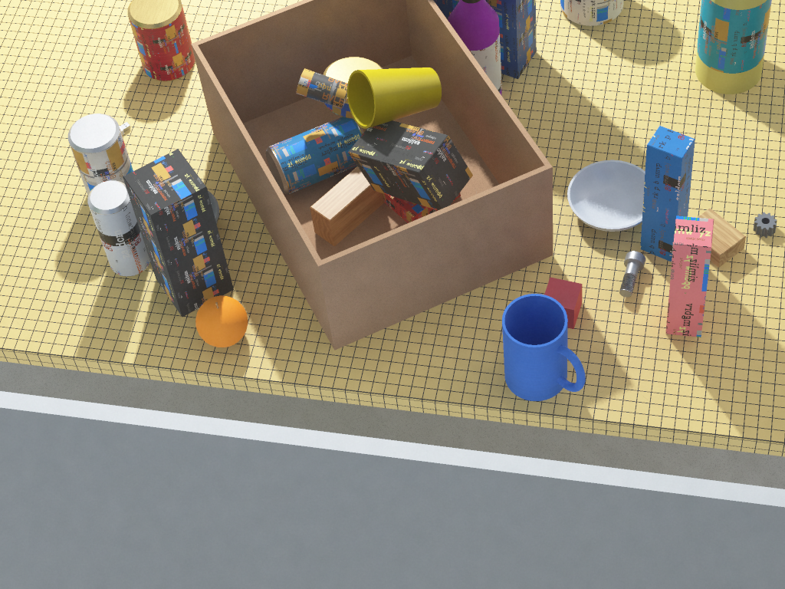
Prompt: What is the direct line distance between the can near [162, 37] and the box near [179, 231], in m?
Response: 0.40 m

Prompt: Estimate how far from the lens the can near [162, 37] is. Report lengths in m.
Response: 2.27 m

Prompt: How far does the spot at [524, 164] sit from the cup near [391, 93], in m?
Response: 0.18 m

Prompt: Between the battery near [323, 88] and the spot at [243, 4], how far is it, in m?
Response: 0.36 m

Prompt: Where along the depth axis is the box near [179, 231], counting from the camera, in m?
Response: 1.99 m

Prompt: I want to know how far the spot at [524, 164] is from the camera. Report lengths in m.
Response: 2.05 m

